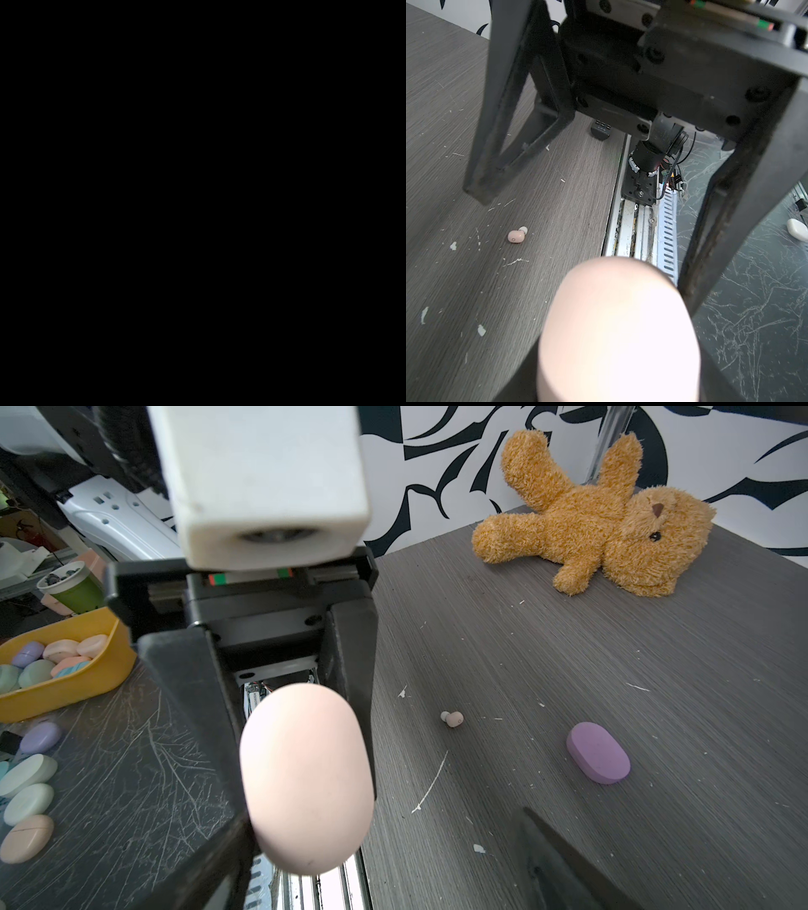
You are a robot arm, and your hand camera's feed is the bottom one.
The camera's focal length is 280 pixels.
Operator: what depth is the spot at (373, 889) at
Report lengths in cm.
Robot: Roughly 27.9 cm.
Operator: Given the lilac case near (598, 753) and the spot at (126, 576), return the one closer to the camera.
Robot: The spot at (126, 576) is nearer the lens.
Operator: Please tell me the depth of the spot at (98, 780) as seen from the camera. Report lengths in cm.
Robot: About 39.9 cm.
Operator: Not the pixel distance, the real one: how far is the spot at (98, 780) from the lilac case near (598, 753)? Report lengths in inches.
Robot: Close to 25.2 in.
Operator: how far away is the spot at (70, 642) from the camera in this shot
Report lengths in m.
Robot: Its depth is about 0.545 m.
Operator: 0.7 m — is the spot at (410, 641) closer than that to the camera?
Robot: yep
